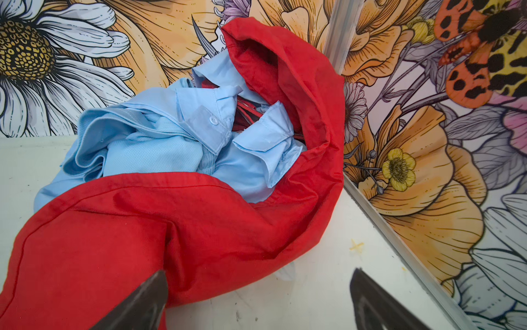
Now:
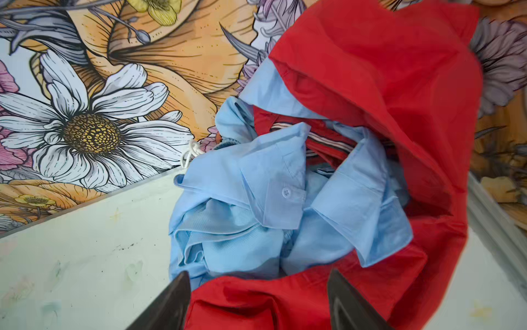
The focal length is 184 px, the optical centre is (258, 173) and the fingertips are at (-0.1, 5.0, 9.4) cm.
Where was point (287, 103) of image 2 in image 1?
[229, 82]
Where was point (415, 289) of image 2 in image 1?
[310, 216]
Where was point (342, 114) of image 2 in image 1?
[265, 83]
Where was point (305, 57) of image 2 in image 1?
[244, 28]
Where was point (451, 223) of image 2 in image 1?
[333, 174]
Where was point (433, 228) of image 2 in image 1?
[322, 179]
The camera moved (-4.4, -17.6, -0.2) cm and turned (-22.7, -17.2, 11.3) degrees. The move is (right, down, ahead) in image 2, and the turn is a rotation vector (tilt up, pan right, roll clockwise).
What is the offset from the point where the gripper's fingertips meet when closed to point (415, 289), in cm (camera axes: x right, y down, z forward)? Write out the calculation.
Match in image 1: (310, 216)
Lens distortion: small
With the camera's turn undone = (310, 216) rotated by (22.7, 17.2, -11.3) degrees = (379, 124)
Parallax in y = 124 - 289 = -165 px
Pixels from centre = 124 - 173 = -49 px
Depth = (focal length × move down - pixels from centre × move ahead) / parallax = (184 × (-17.6) - (-49) × (-0.2)) / (-165) = (-3238.4 - 9.8) / (-165) = -3248.2 / (-165) = 19.7 cm
Right of the camera ≈ 16.8 cm
Down from the camera ≈ 11.5 cm
From the fingertips = (right, down, depth) - fingertips = (16.8, 11.5, 19.7) - (-0.1, 5.0, 9.4) = (16.9, 6.5, 10.3) cm
Would the fingertips close on that exact spot? no
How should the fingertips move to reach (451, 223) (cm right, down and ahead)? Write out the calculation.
Match in image 1: (333, 174)
Lens distortion: small
With the camera's turn undone = (333, 174) rotated by (22.7, 17.2, -11.3) degrees = (413, 61)
Parallax in y = 61 - 223 = -162 px
Pixels from centre = 61 - 173 = -112 px
Depth = (focal length × move down - pixels from centre × move ahead) / parallax = (184 × (-17.6) - (-112) × (-0.2)) / (-162) = (-3238.4 - 22.4) / (-162) = -3260.8 / (-162) = 20.1 cm
Right of the camera ≈ 21.1 cm
Down from the camera ≈ 5.0 cm
From the fingertips = (right, down, depth) - fingertips = (21.1, 5.0, 20.1) - (-0.1, 5.0, 9.4) = (21.2, 0.0, 10.7) cm
Would the fingertips close on that exact spot? no
